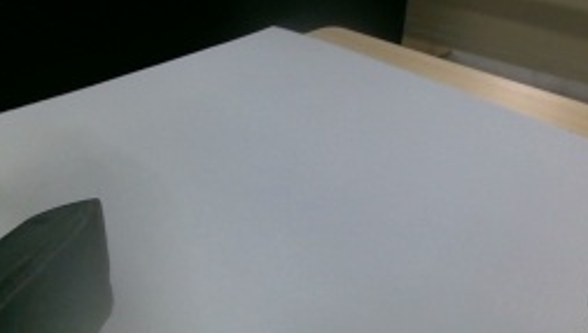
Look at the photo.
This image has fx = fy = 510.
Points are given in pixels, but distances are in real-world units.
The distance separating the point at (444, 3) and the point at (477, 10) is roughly 12.0 centimeters.
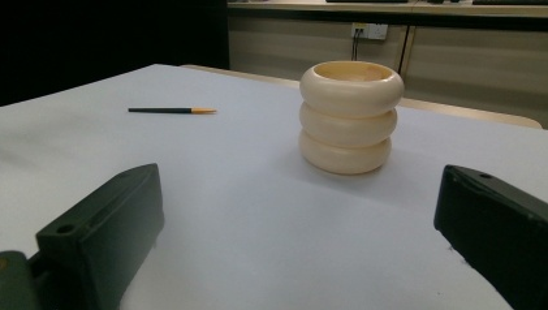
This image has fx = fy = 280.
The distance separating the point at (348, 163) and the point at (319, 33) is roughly 144.0 centimeters.
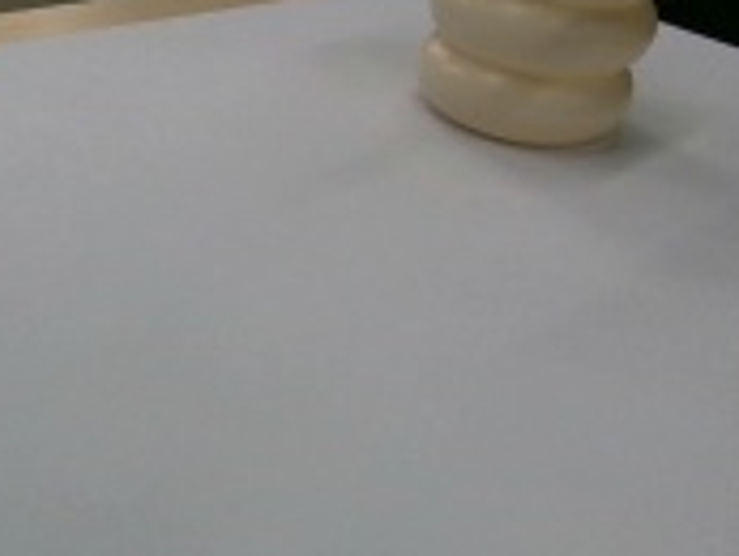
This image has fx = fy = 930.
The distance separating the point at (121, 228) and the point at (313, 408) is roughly 11.3 centimeters.
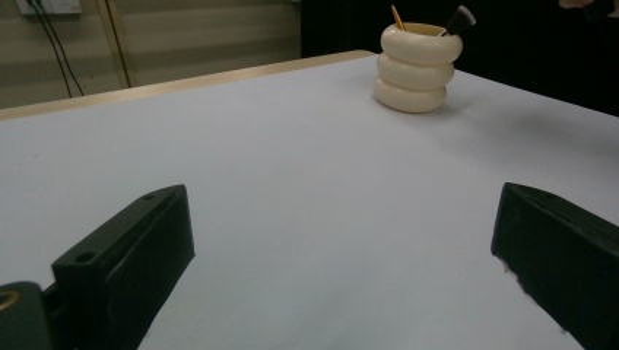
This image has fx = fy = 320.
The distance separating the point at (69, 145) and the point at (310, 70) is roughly 37.3 centimeters.
